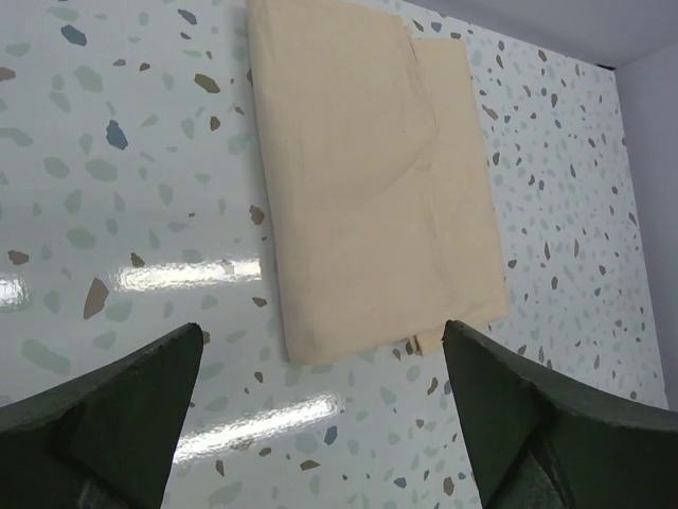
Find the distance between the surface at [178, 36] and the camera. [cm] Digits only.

32.4

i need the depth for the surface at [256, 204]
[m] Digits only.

0.343

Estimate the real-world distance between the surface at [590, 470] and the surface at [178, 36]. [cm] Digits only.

37.5

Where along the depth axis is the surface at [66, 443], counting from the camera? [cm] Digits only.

7.3

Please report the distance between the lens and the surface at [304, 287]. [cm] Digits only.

32.5

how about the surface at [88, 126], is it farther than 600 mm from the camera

No.

